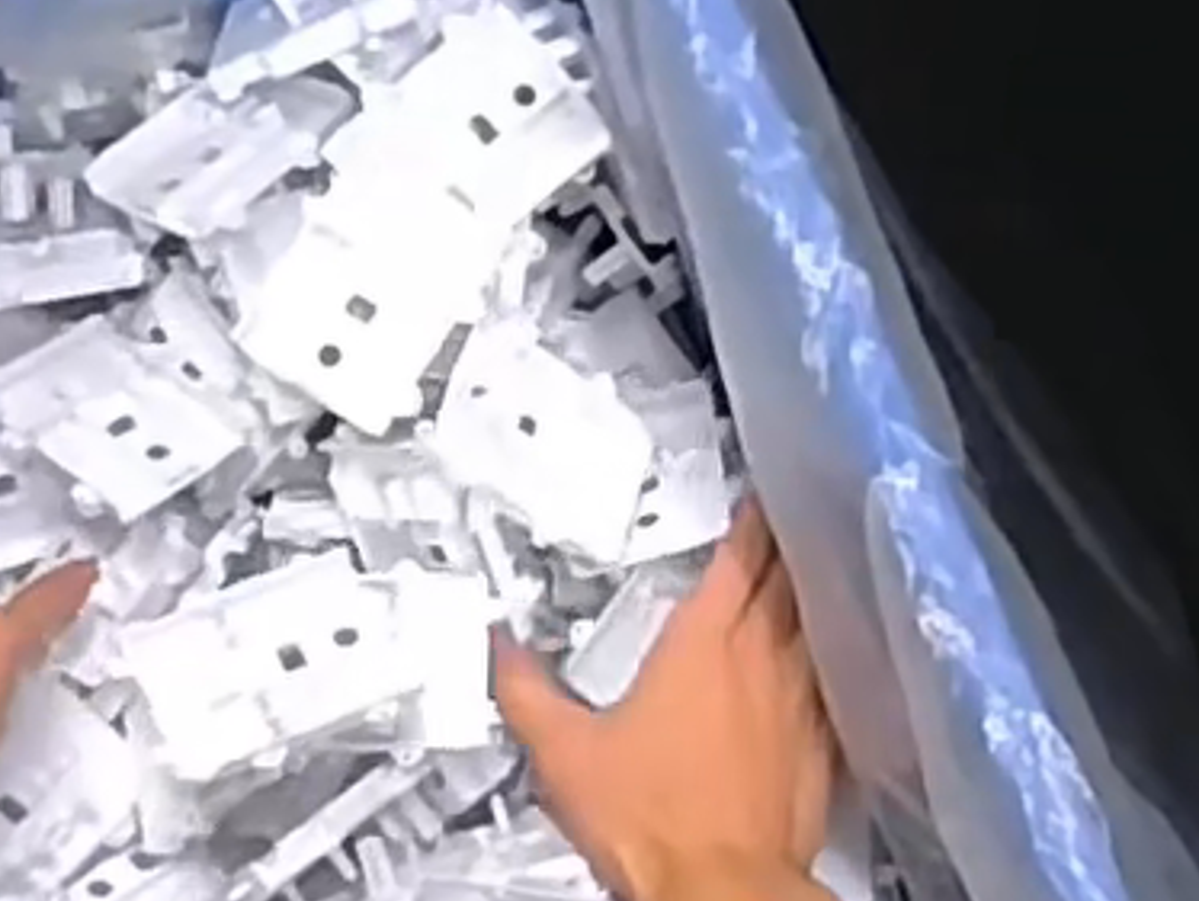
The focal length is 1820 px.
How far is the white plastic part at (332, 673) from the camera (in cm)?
59.5
